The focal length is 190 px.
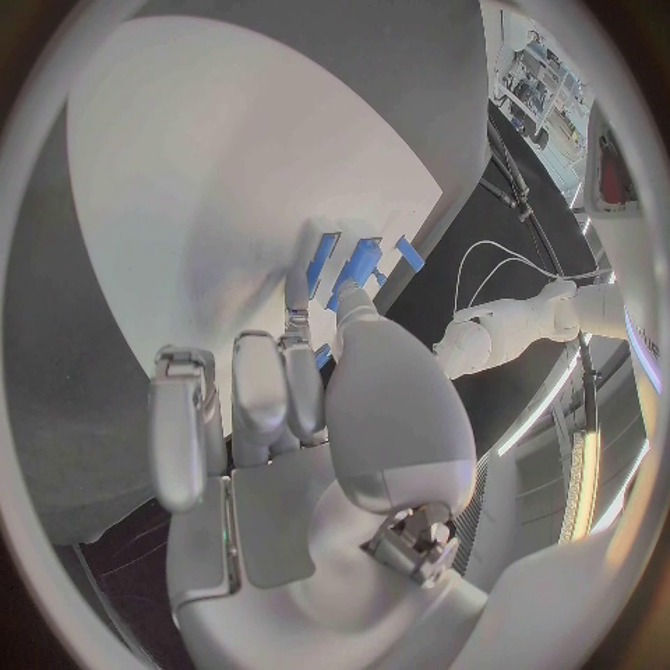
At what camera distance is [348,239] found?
14.1 cm

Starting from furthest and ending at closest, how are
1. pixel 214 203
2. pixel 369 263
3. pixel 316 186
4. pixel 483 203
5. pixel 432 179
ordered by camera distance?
pixel 483 203 → pixel 432 179 → pixel 369 263 → pixel 316 186 → pixel 214 203

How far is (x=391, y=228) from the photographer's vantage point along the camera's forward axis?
20.1 centimetres

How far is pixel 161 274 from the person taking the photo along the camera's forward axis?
0.060 metres

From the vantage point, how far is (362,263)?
13.9cm

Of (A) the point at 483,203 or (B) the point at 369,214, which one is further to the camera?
(A) the point at 483,203

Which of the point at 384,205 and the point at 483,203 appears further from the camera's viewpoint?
the point at 483,203

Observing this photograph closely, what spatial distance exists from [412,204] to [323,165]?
16.5cm

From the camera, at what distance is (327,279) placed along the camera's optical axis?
151 mm

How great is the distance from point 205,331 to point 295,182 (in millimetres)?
87

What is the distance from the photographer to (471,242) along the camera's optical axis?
0.541 meters

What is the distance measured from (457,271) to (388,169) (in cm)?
66.2

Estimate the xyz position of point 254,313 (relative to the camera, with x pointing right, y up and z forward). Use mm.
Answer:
(-53, 12, 130)

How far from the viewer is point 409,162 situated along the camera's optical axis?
13.2 cm

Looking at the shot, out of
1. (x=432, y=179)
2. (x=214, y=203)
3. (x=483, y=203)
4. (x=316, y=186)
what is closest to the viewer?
(x=214, y=203)

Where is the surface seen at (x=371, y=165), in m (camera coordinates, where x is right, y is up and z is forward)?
(0.030, 0.093, 0.108)

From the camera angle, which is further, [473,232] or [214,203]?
[473,232]

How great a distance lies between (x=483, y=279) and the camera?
0.552 metres

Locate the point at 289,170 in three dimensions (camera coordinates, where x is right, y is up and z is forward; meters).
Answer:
(-0.018, 0.061, 0.075)

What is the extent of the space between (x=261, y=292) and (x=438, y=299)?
2.437ft

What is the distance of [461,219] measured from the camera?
0.540 m

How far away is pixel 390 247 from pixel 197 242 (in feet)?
0.773

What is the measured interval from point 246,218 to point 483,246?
2.532 feet
